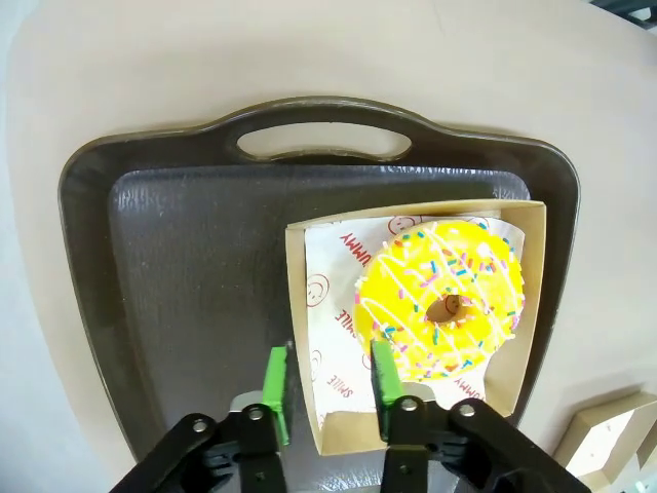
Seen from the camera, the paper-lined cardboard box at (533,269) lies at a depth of 177 millimeters.
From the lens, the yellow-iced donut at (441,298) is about 177 millimeters away.
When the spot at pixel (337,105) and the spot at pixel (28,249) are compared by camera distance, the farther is the spot at pixel (28,249).
